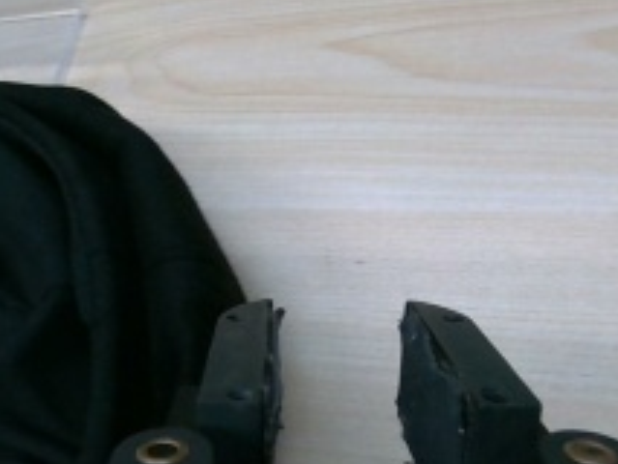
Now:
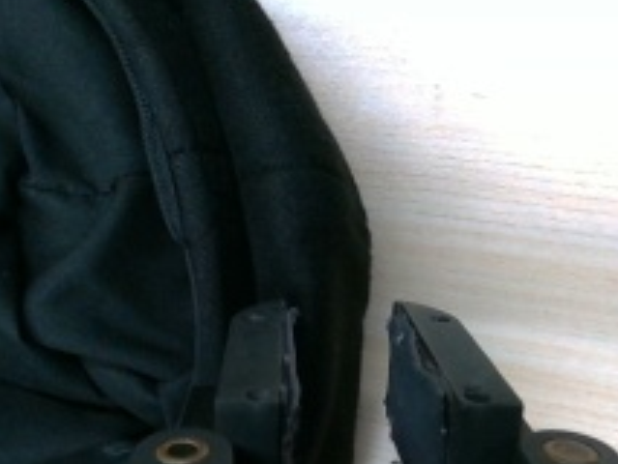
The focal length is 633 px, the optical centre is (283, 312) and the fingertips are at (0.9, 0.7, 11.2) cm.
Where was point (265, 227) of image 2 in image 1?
[160, 305]
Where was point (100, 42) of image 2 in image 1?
[51, 186]
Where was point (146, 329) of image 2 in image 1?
[49, 420]
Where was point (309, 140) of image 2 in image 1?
[198, 243]
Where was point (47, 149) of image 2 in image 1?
out of view
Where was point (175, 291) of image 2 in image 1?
[77, 392]
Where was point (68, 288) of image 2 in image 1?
out of view
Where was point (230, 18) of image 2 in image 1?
[152, 171]
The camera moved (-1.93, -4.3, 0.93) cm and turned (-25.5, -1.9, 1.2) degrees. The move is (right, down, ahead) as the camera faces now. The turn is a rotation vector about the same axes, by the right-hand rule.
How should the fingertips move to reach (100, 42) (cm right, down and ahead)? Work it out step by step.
Match in image 1: (51, 186)
Lens distortion: small
Corrected for the turn = (51, 186) rotated by (25.5, 1.9, -1.2) degrees = (20, -150)
Parallax in y = -150 - 42 = -192 px
Pixels from centre = -150 - 312 = -462 px
Depth = (focal length * move down - pixels from centre * move ahead) / parallax = (633 * (-4.3) - (-462) * 0.93) / (-192) = (-2721.9 - (-429.66)) / (-192) = -2292.24 / (-192) = 11.9 cm
Right of the camera = (x - centre x) * depth / focal length = (100 - 283) * 11.9 / 633 = -3.4 cm
Down from the camera = (y - centre y) * depth / focal length = (42 - 312) * 11.9 / 633 = -5.1 cm
From the fingertips = (right, down, depth) - fingertips = (-3.4, -5.1, 11.9) - (0.9, 0.7, 11.2) = (-4.3, -5.8, 0.7) cm
Between the fingers? no
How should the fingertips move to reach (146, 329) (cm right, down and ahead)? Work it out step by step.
Match in image 1: (49, 420)
Lens distortion: small
Corrected for the turn = (49, 420) rotated by (25.5, 1.9, -1.2) degrees = (67, 138)
Parallax in y = 138 - 329 = -191 px
Pixels from centre = 138 - 312 = -174 px
Depth = (focal length * move down - pixels from centre * move ahead) / parallax = (633 * (-4.3) - (-174) * 0.93) / (-191) = (-2721.9 - (-161.82)) / (-191) = -2560.08 / (-191) = 13.4 cm
Right of the camera = (x - centre x) * depth / focal length = (146 - 283) * 13.4 / 633 = -2.9 cm
Down from the camera = (y - centre y) * depth / focal length = (329 - 312) * 13.4 / 633 = 0.4 cm
From the fingertips = (right, down, depth) - fingertips = (-2.9, 0.4, 13.4) - (0.9, 0.7, 11.2) = (-3.8, -0.3, 2.2) cm
Between the fingers? no
